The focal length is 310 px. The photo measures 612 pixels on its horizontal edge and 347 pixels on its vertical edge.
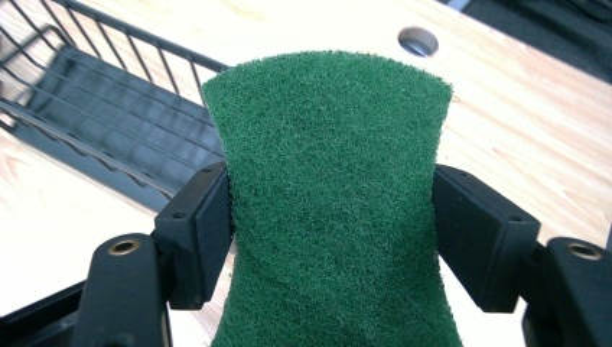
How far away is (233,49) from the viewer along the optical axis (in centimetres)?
34.9

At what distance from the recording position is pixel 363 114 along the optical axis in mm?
80

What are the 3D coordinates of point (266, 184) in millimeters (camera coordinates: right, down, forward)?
(-10, 3, 81)

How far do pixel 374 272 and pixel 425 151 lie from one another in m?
0.04

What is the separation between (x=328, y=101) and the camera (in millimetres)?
80

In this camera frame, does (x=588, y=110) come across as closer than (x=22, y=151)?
No

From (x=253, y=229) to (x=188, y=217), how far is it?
22 millimetres

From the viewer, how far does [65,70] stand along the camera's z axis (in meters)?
0.28

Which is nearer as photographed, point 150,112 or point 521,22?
point 150,112

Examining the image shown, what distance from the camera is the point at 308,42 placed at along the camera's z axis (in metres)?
0.36

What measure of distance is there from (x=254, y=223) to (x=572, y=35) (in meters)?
2.07

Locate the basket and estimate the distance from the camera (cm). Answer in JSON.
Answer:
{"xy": [87, 123], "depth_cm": 26.9}

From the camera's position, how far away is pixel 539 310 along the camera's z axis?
6.2 centimetres

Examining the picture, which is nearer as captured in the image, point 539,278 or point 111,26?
point 539,278

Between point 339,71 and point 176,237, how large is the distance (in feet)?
0.18

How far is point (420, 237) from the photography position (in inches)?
3.33

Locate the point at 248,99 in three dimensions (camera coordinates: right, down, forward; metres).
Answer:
(-0.014, -0.019, 0.080)

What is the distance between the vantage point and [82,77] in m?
0.28
